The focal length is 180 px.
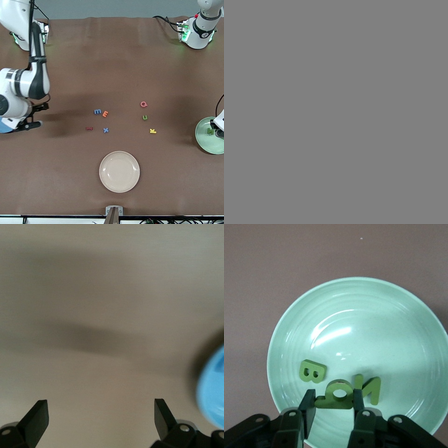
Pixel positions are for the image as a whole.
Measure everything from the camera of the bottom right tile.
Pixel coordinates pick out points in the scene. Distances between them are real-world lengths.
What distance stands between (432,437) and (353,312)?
143 millimetres

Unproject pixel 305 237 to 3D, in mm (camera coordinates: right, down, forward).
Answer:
(-36, -118, 219)

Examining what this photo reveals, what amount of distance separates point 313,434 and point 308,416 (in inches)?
3.93

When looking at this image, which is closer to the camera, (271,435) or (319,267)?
(271,435)

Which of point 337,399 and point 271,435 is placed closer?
point 271,435

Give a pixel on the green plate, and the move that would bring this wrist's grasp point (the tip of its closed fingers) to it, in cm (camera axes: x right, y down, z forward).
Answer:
(414, 331), offset (8.5, -6.9, 2.4)

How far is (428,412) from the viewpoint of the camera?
182mm

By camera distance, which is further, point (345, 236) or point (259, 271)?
point (259, 271)

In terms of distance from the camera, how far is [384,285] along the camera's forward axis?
17.5 centimetres

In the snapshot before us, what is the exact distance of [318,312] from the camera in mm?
212

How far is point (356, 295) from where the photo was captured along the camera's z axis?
19.8 centimetres

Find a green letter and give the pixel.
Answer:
(334, 395)

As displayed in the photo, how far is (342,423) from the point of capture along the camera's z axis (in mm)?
216

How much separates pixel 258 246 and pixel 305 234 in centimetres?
6.4

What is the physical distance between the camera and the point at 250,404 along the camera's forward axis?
0.826 ft

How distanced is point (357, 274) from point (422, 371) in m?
0.130

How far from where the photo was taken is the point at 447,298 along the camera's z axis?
0.187m

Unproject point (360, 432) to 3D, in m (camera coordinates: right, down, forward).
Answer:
(0.013, 0.049, 0.091)

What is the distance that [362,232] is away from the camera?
203mm
